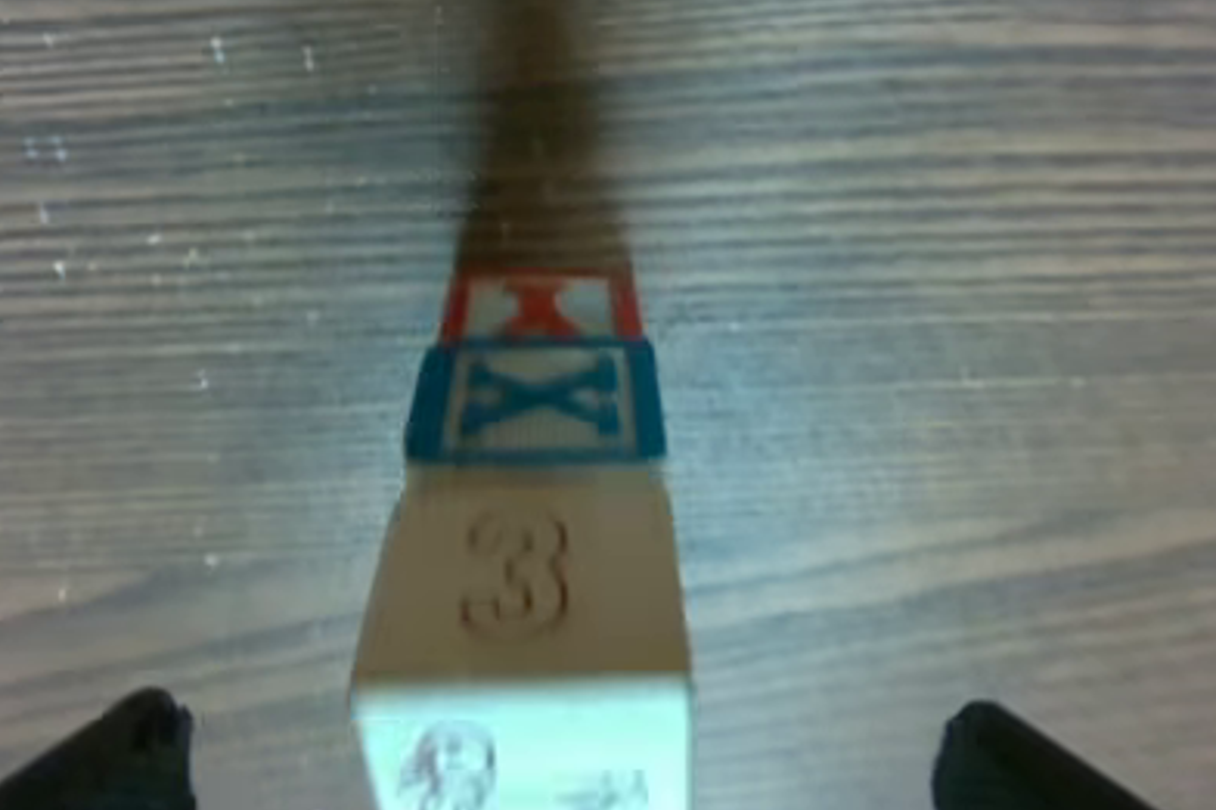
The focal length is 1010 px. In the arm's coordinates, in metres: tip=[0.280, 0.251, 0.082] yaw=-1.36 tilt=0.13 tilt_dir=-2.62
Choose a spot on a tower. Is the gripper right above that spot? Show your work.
Tower: pixel (532, 600)
Where the gripper would land: (587, 750)
Offset right in the picture: about -0.005 m
Offset up in the picture: about 0.008 m
Picture right, in the arm's axes = (cos(yaw), sin(yaw)) = (cos(-1.36), sin(-1.36)) = (0.209, -0.978)
Picture up, in the arm's axes = (-sin(yaw), cos(yaw)) = (0.978, 0.209)
Move = offset right * picture right + offset up * picture up = -0.005 * (0.209, -0.978) + 0.008 * (0.978, 0.209) = (0.007, 0.007) m
New position = tip + move = (0.280, 0.251) + (0.007, 0.007) = (0.287, 0.258) m
Distance to move = sqrt(0.007^2 + 0.007^2) = 0.010 m
Lined up (within 0.02 m)? 0.010 < 0.02, so yes
